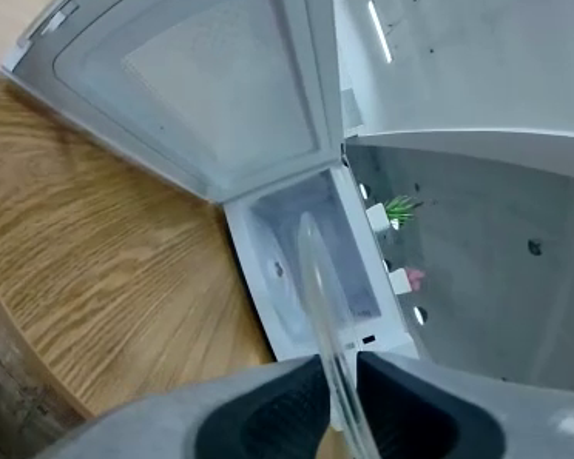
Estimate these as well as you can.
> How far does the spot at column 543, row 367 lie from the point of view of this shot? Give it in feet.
about 5.7 feet
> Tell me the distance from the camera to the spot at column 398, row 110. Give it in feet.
about 12.8 feet
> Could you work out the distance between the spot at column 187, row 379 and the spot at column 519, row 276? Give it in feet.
about 12.5 feet
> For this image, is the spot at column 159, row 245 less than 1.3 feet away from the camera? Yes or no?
yes
